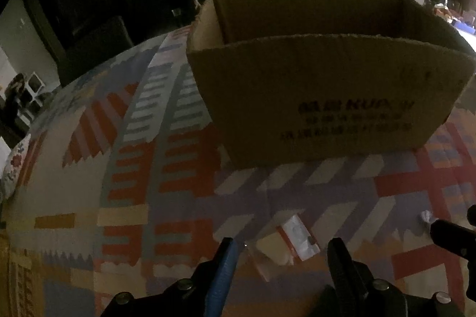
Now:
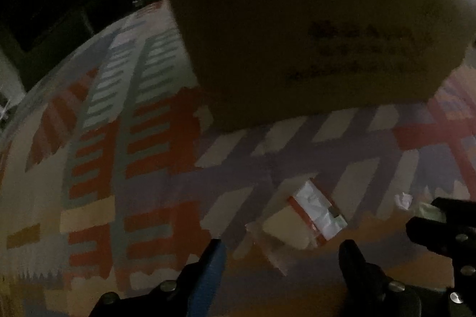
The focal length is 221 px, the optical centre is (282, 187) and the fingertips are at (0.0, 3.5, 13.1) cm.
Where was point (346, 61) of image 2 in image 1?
[332, 126]
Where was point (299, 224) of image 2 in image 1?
[282, 246]
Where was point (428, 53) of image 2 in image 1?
[408, 115]
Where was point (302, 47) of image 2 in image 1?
[295, 119]
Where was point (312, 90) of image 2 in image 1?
[306, 145]
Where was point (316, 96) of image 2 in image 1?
[310, 149]
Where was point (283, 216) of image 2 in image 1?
[272, 239]
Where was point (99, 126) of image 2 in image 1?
[137, 143]
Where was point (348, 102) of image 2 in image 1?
[340, 152]
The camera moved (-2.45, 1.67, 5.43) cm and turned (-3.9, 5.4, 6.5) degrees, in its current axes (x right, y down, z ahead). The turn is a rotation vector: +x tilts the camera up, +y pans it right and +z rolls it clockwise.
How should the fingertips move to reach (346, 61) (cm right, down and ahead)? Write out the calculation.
Match in image 1: (332, 126)
Lens distortion: too large to triangulate
Depth: about 12.9 cm
Right of the camera: about 4.4 cm
Down from the camera: about -8.6 cm
From the fingertips = (right, down, depth) - fingertips = (4.4, -8.6, 12.9) - (0.0, 3.5, 13.1) = (4.4, -12.1, -0.2) cm
Between the fingers? no
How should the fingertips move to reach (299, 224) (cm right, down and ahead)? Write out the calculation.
Match in image 1: (282, 246)
Lens distortion: small
Without the rotation = (282, 246) rotated by (3.9, -5.4, -6.5) degrees = (267, 231)
Shift in x = 267 - 299 = -32 px
Pixels from centre = 267 - 282 = -15 px
Depth = (focal length * move right - pixels from centre * move ahead) / shift = (221 * (-2.45) - (-15) * 5.43) / (-32) = (-541.45 - (-81.45)) / (-32) = -460 / (-32) = 14.4 cm
Right of the camera = (x - centre x) * depth / focal length = (299 - 282) * 14.4 / 221 = 1.1 cm
Down from the camera = (y - centre y) * depth / focal length = (224 - 187) * 14.4 / 221 = 2.4 cm
From the fingertips = (right, down, depth) - fingertips = (1.1, 2.4, 14.4) - (0.0, 3.5, 13.1) = (1.1, -1.1, 1.3) cm
Between the fingers? no
